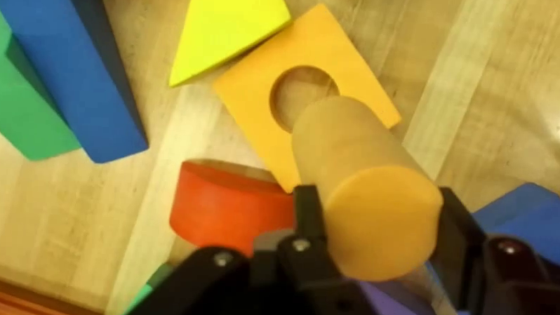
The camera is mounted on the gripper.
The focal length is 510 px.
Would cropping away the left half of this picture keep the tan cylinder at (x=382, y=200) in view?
Yes.
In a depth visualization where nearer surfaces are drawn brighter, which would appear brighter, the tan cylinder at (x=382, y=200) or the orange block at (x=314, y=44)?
The tan cylinder.
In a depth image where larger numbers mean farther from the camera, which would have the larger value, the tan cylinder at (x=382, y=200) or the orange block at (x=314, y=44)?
The orange block.
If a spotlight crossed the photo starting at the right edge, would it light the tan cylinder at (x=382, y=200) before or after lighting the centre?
Before.
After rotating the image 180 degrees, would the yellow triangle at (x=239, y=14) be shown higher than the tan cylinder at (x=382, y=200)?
No.
